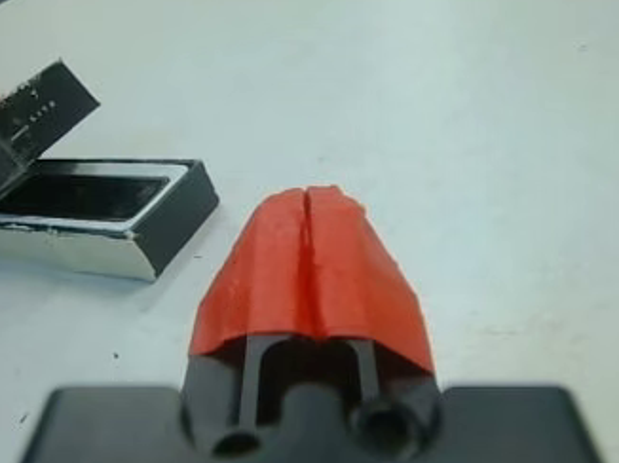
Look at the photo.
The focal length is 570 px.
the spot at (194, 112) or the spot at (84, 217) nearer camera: spot at (84, 217)
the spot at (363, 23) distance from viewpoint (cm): 36.6
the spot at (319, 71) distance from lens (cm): 32.3
